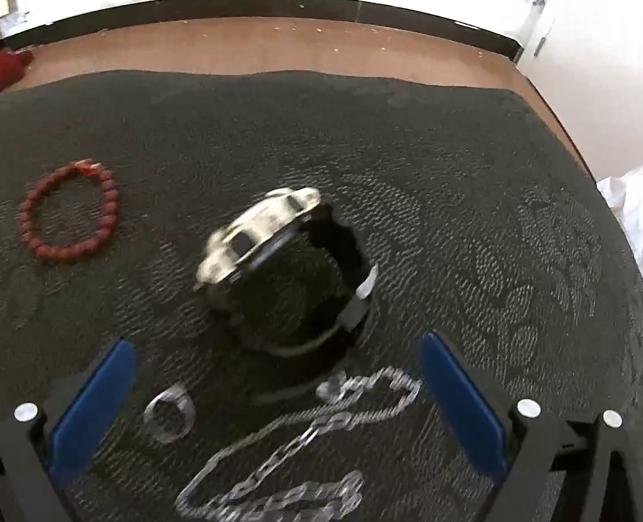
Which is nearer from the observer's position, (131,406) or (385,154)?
(131,406)

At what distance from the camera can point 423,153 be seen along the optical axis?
0.671 feet

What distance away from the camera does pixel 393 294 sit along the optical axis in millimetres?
158

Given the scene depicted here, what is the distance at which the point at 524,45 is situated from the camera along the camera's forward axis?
3.852 ft

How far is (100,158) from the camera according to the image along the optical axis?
0.547 ft

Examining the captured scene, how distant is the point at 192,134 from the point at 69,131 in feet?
0.30

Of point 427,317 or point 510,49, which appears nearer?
point 427,317

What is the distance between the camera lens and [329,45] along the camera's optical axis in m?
1.05

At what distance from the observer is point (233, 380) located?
5.10 inches

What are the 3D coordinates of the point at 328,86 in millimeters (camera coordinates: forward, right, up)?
(223, 8, 122)

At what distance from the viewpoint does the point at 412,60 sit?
108.5 cm

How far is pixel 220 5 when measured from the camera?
101.7 cm

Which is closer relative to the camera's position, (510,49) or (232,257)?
(232,257)

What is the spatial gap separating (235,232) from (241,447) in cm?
8.3

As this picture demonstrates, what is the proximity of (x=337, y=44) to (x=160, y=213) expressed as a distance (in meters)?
1.17

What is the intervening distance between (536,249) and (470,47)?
5.055ft

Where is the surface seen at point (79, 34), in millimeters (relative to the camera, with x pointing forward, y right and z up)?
(944, -980, 947)
